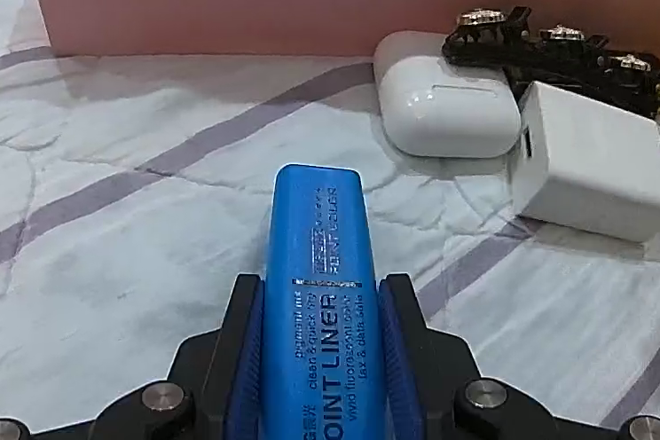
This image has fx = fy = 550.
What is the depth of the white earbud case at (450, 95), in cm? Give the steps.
Physical span: about 4.0 cm
Opposite edges: (377, 95), (512, 95)
Span in the image = 512 - 377 = 135 px
Distance from the camera = focal length * physical span / span in the image = 550 * 4.0 / 135 = 16.3 cm
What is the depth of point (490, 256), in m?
0.140
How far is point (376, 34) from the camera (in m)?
0.168
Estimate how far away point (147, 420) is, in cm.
6.9
